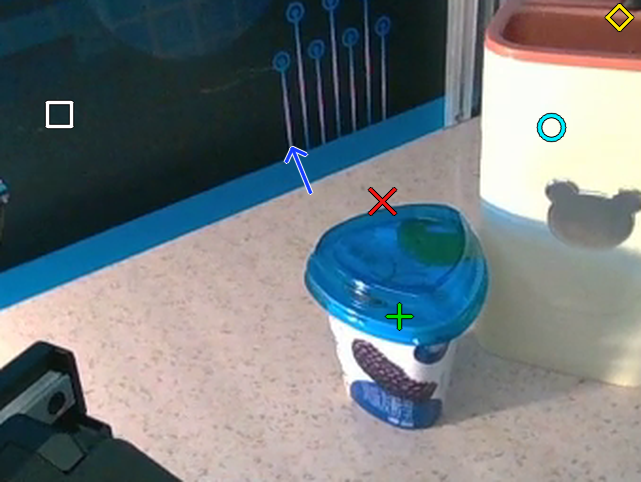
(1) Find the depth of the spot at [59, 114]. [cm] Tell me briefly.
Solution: Close to 59.7 centimeters.
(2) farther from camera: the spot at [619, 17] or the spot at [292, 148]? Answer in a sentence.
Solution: That would be the spot at [292, 148].
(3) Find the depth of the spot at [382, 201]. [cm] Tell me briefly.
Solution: Roughly 65.1 centimeters.
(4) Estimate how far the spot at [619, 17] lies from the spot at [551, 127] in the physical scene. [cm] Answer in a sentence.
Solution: That's roughly 6.4 centimeters.
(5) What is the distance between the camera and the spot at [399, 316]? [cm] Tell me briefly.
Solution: Maybe 38.1 centimeters.
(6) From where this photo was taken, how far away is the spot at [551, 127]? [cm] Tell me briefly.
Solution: Looks like 38.6 centimeters.
